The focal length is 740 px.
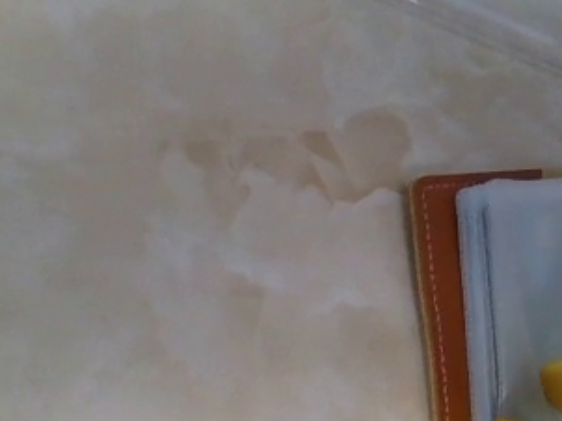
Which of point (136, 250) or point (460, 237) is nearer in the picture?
point (136, 250)

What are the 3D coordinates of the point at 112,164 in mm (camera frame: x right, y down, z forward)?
(-39, -11, 171)

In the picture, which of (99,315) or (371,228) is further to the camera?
(371,228)

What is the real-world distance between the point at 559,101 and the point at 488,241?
0.077m

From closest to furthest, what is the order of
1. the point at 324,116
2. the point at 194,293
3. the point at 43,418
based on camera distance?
the point at 43,418, the point at 194,293, the point at 324,116

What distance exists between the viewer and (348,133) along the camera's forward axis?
211mm

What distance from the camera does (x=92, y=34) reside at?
0.566 ft

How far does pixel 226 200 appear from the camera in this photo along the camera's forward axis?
18.6 cm

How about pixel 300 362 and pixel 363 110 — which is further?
pixel 363 110

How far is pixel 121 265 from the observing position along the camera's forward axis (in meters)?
0.168

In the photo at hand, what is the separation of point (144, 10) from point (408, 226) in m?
0.097

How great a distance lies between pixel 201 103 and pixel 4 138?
0.050m

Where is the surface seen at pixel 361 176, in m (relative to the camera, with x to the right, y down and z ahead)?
(0.023, -0.010, 0.212)

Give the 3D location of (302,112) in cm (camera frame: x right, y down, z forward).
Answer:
(0.6, -2.7, 20.3)

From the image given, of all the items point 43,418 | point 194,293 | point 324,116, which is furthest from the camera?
point 324,116

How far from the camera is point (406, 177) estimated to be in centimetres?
22.2

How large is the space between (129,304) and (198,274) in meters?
0.019

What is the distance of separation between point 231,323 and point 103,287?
3.4 centimetres

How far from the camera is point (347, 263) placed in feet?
0.670

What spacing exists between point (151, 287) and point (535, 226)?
0.127 meters

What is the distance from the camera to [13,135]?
15.9cm

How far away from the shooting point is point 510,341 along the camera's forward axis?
0.220 meters

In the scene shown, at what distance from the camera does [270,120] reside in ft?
0.647
